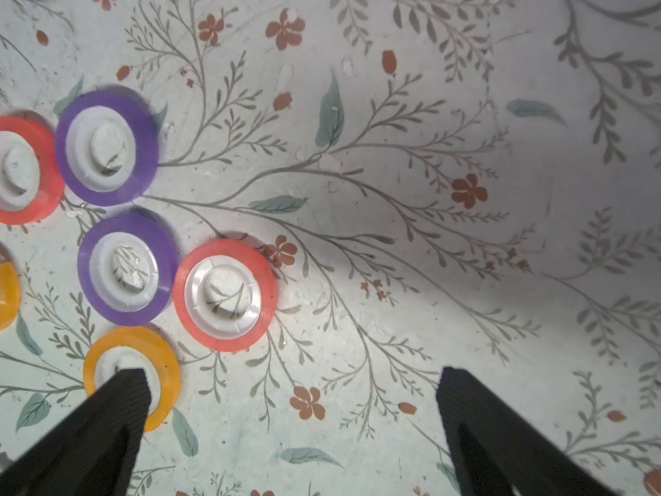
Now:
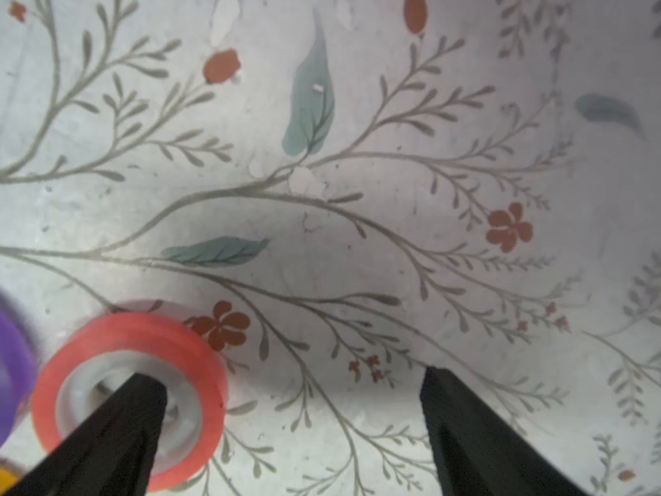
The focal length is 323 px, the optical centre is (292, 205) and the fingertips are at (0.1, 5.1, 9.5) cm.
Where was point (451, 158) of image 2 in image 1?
[420, 145]
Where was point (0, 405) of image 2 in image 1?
[162, 287]
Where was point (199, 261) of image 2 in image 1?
[268, 210]
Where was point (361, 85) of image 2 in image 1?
[359, 105]
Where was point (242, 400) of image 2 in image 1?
[292, 304]
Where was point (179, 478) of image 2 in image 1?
[245, 346]
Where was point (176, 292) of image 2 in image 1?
[255, 228]
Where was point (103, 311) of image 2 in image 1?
[216, 237]
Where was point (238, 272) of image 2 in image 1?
[290, 217]
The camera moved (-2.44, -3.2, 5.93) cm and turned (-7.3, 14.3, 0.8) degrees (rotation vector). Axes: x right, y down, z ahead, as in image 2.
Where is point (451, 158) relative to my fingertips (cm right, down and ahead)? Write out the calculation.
Same point in image 1: (420, 145)
Lens distortion: small
Corrected for the turn = (420, 145) rotated by (7.3, -14.3, -0.8) degrees = (335, 105)
Disparity in x = 335 − 451 = -116 px
Pixels from centre = 335 − 292 = 43 px
Depth = (focal length × move right − pixels from centre × move ahead) ÷ disparity = (323 × (-2.44) − 43 × 5.93) ÷ (-116) = (-788.12 − 254.99) ÷ (-116) = -1043.11 ÷ (-116) = 9.0 cm
Right of the camera = (x − centre x) × depth ÷ focal length = (451 − 292) × 9.0 ÷ 323 = 4.4 cm
Down from the camera = (y − centre y) × depth ÷ focal length = (158 − 205) × 9.0 ÷ 323 = -1.3 cm
Offset = (right, down, depth) − fingertips = (4.4, -1.3, 9.0) − (0.1, 5.1, 9.5) = (4.3, -6.4, -0.5) cm
Would the fingertips close on that exact spot? no
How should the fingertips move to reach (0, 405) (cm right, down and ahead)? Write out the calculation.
Same point in image 1: (162, 287)
Lens distortion: small
Corrected for the turn = (162, 287) rotated by (7.3, -14.3, -0.8) degrees = (62, 255)
Disparity in y = 255 − 405 = -150 px
Pixels from centre = 255 − 205 = 50 px
Depth = (focal length × move down − pixels from centre × move ahead) ÷ disparity = (323 × (-3.2) − 50 × 5.93) ÷ (-150) = (-1033.6 − 296.5) ÷ (-150) = -1330.1 ÷ (-150) = 8.9 cm
Right of the camera ≈ -8.0 cm
Down from the camera ≈ 5.1 cm
Offset = (right, down, depth) − fingertips = (-8.0, 5.1, 8.9) − (0.1, 5.1, 9.5) = (-8.1, 0.0, -0.6) cm
Would the fingertips close on that exact spot? no
